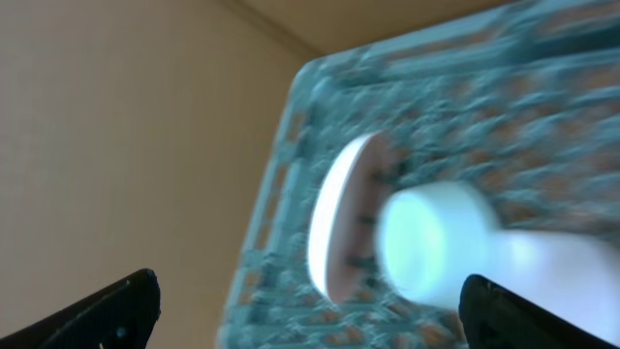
### What is the depth value of the cup at (437, 241)? A rough figure will do.
~236 mm

### The point at (512, 270) — depth? A rough figure will do.
~215 mm

### Depth to the point at (371, 201), please. A rough figure will do.
~367 mm

### the depth at the point at (439, 192)? A rough figure will do.
~261 mm

### The cup at (437, 241) from the point at (295, 272), distance? A rough figure will do.
~331 mm

### Tell me how far into the scene the point at (294, 181) sits, measured from the camera. A rough figure will do.
~545 mm

### What's the as-the-crow-flies distance from the point at (32, 180) to the point at (512, 270)? A rough figure will do.
~555 mm

### How much is the distance from the point at (294, 181) to the point at (371, 201)? A rough figure will do.
~204 mm

